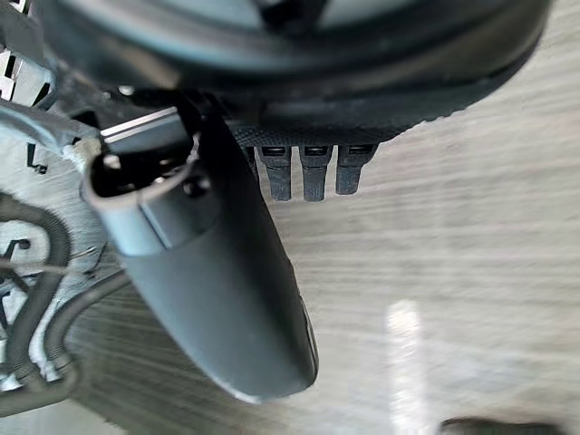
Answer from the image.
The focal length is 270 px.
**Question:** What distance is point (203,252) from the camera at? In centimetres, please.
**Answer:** 5.4 centimetres

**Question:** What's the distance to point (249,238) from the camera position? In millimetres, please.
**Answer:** 61 millimetres

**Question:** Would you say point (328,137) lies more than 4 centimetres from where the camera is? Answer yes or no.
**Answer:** Yes

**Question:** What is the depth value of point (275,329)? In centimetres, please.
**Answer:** 7.0 centimetres

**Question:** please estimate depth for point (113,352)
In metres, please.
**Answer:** 0.884 metres

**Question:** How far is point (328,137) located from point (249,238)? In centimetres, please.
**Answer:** 4.3 centimetres

